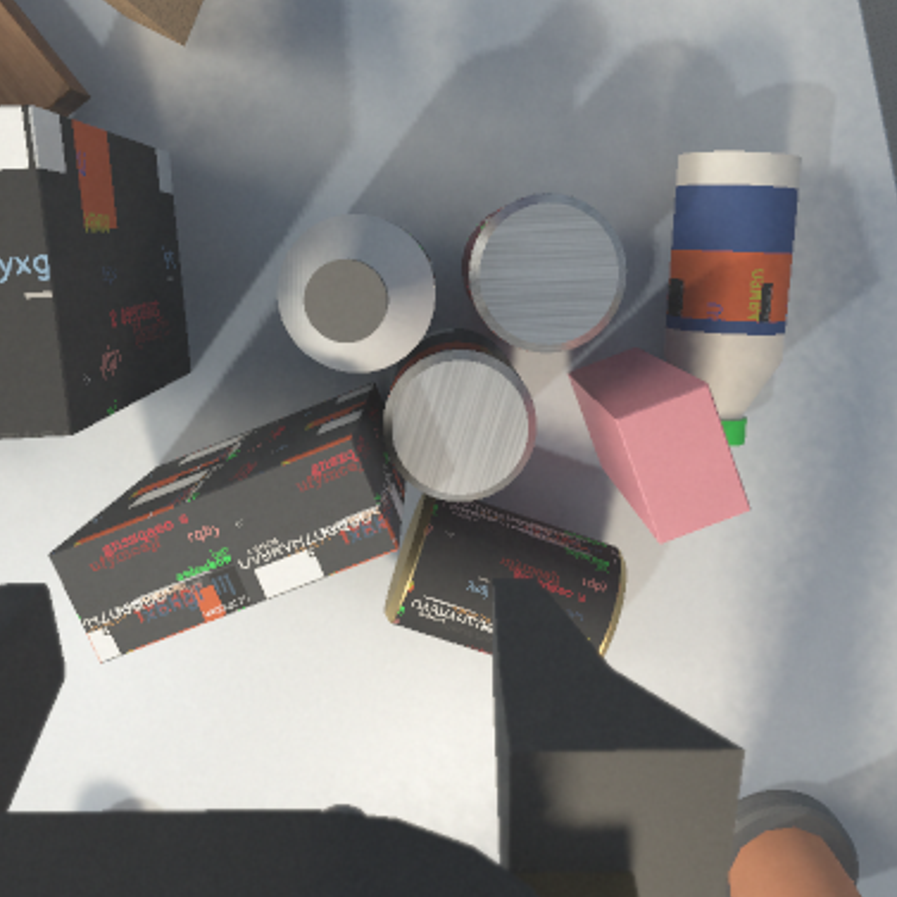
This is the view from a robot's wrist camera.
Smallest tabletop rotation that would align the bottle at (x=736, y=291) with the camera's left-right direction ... 88 degrees
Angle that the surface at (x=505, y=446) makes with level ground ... 0 degrees
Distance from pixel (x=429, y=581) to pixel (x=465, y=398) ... 11 cm
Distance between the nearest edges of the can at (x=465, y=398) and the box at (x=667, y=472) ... 3 cm
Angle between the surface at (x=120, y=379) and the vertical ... 0 degrees
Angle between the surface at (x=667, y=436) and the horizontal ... 0 degrees
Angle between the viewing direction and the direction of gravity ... 11 degrees
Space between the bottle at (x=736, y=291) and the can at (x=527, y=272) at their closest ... 4 cm
